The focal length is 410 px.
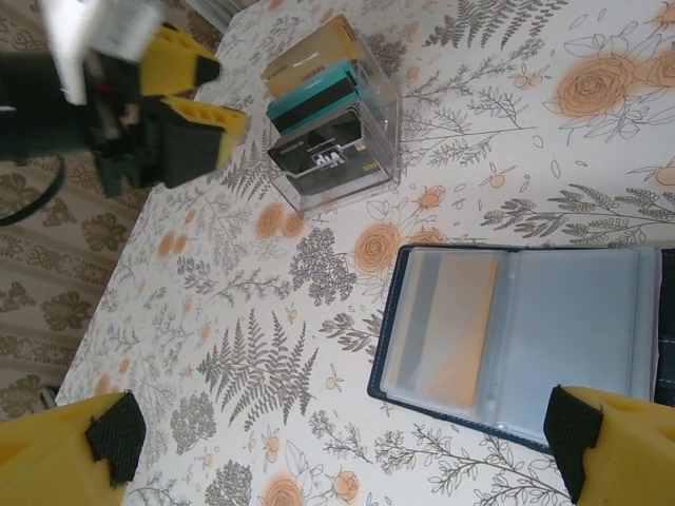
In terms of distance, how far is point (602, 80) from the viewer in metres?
0.245

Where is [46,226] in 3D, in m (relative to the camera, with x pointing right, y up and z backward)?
(-0.456, 0.041, -0.632)

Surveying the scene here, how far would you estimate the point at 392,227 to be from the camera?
1.014ft

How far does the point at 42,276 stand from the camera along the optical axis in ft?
2.086

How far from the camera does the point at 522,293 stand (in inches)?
8.63

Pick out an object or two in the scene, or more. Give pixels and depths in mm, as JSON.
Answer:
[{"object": "tan card", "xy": [464, 327], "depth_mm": 234}, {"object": "card holder", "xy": [570, 327], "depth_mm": 196}]

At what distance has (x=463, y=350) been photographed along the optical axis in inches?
9.02

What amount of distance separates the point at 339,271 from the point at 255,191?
0.581ft

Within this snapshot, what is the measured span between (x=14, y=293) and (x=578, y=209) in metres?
0.738

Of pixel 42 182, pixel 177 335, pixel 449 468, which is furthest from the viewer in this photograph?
pixel 42 182

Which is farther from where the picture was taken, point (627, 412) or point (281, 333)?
point (281, 333)

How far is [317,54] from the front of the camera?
0.335 m

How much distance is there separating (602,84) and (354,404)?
0.252 meters

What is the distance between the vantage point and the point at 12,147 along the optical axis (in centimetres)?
21.8

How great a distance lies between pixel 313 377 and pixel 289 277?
9.6 centimetres

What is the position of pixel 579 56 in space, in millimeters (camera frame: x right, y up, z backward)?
(153, 126, -261)

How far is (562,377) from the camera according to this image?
0.191 metres

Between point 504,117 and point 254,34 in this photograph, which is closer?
point 504,117
